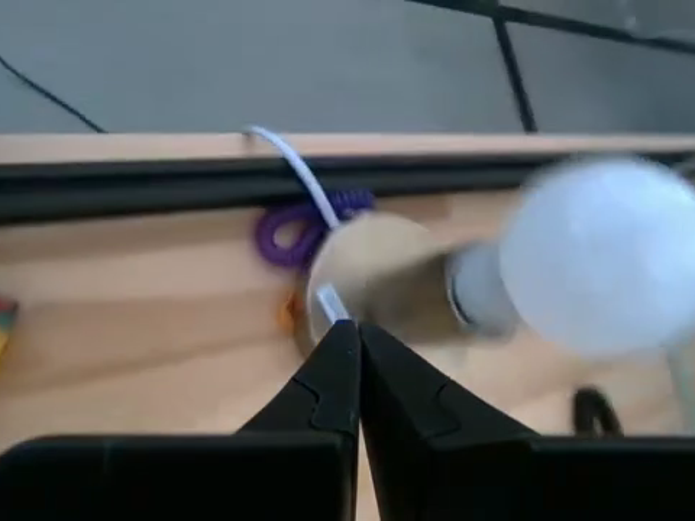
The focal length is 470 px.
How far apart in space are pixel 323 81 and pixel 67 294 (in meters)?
1.238

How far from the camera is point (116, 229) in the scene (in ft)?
0.658

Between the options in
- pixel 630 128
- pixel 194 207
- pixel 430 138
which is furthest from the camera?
pixel 630 128

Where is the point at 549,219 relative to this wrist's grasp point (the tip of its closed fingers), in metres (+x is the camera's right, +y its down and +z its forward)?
(0.051, -0.031, 0.018)

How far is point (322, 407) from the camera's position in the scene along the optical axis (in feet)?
0.216

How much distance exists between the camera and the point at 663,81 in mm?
2211

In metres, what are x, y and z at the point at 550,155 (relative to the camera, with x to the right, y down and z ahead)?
(0.137, -0.071, 0.328)

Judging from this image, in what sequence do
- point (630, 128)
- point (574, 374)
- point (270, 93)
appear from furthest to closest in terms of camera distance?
point (630, 128) > point (270, 93) > point (574, 374)

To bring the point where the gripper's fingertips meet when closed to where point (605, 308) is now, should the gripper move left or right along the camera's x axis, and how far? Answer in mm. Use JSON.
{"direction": "right", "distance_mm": 64}

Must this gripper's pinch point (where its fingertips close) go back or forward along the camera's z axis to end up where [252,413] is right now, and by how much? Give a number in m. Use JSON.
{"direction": "forward", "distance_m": 0.098}

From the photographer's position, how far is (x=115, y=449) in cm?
3.4

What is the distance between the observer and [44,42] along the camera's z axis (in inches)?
38.61

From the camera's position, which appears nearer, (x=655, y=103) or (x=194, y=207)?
(x=194, y=207)

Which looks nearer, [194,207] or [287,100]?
[194,207]

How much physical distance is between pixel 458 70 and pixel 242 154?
153.7 centimetres

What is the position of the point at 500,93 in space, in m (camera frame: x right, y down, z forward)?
(0.524, -0.578, 1.659)

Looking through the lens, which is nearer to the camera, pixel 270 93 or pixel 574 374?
pixel 574 374

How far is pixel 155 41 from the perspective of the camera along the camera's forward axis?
3.623 ft

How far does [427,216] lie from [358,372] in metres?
0.216

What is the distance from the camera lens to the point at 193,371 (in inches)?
7.91

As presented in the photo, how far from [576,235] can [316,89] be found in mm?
1265

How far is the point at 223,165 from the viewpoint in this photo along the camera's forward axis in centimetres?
21.5

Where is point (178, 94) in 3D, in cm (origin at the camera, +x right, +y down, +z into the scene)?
(-40.5, -39.7, 109.6)

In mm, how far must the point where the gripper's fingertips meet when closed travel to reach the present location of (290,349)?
120

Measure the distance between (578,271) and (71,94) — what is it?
114.0 cm

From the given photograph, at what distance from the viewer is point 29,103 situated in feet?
3.051

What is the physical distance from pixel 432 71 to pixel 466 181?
4.491ft
